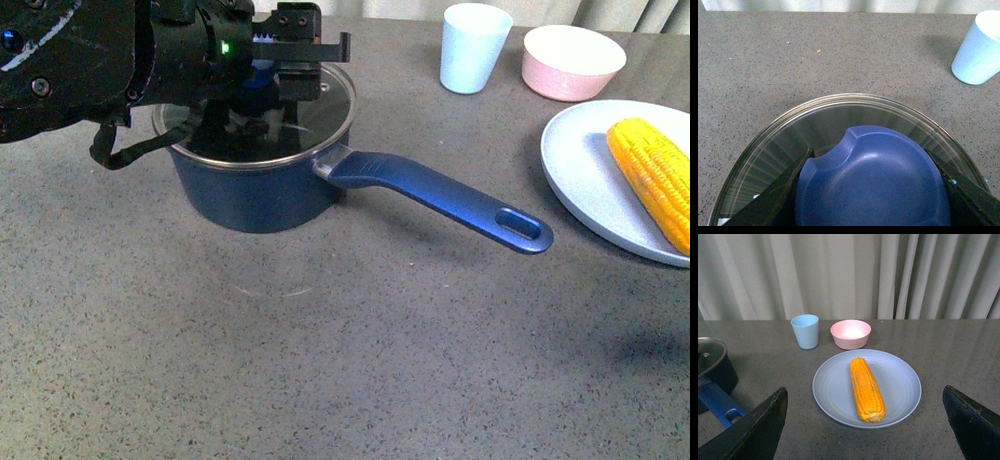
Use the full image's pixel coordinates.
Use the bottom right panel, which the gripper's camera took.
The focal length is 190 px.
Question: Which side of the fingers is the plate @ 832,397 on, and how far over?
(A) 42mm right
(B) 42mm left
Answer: B

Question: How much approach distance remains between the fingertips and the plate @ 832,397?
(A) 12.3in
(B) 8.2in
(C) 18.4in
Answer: B

